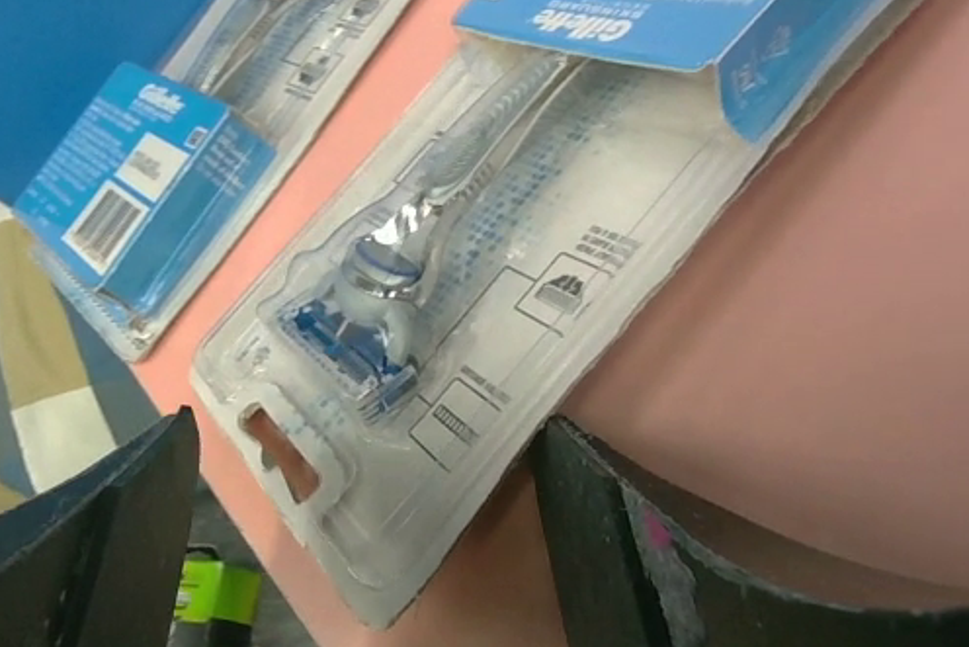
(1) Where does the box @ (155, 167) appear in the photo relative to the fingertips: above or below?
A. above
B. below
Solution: A.
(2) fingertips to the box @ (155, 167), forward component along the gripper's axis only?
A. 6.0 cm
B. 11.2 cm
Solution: B.
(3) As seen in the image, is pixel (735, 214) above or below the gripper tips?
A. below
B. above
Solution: B.
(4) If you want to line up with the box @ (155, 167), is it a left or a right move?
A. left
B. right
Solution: A.
